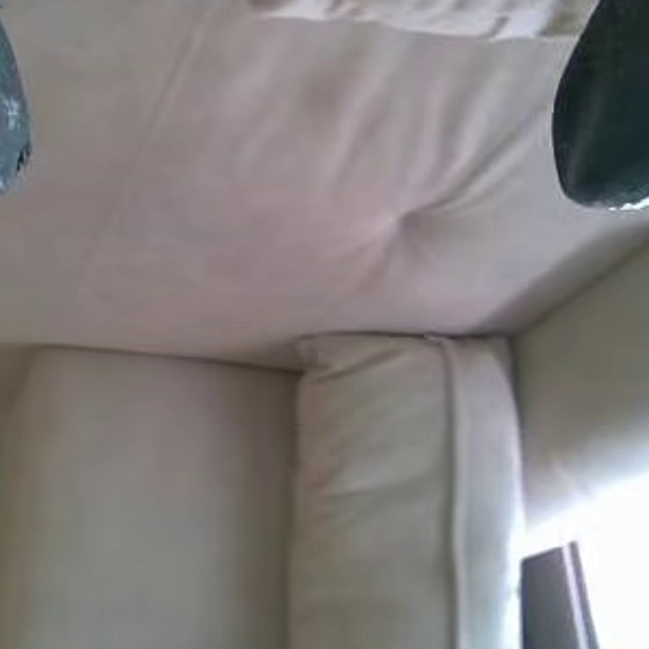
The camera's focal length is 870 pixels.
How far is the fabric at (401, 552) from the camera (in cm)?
99.2
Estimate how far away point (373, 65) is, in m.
0.655
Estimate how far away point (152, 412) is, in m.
0.996
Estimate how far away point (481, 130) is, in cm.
72.7
